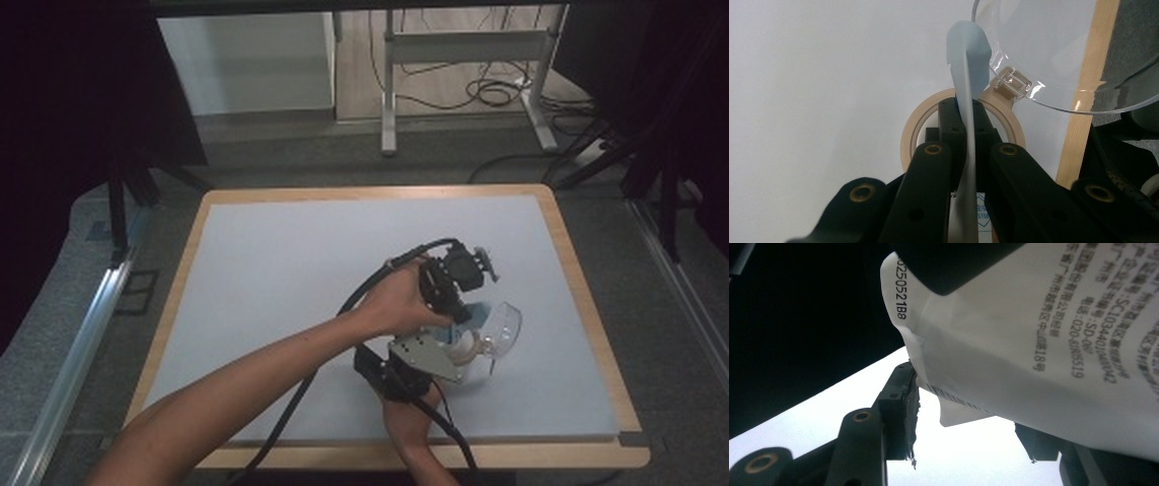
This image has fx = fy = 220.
If you measured straight from the spot at pixel (909, 68) to the beige tape roll @ (913, 127) with a ruler, what would you get?
A: 12 cm B: 3 cm C: 6 cm D: 2 cm
A
What's the camera depth reading for the spot at pixel (781, 51)?
A: 23 cm B: 11 cm C: 5 cm D: 50 cm
A
Find the distance between the spot at pixel (875, 152) and the spot at pixel (922, 69).
A: 21 cm B: 15 cm C: 10 cm
C
distance camera the beige tape roll @ (913, 127)
A: 20 cm B: 14 cm
B
